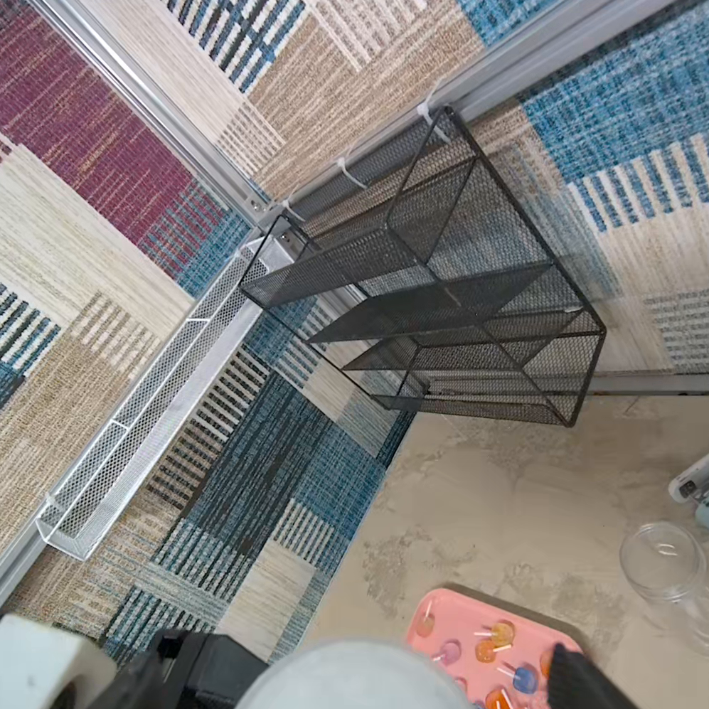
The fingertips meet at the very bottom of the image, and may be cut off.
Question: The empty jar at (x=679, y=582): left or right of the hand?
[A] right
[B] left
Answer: [A]

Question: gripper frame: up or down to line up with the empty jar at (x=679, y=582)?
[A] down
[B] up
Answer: [A]

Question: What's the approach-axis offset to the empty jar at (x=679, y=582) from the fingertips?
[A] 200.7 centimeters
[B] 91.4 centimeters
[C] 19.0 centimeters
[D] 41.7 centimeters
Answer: [C]

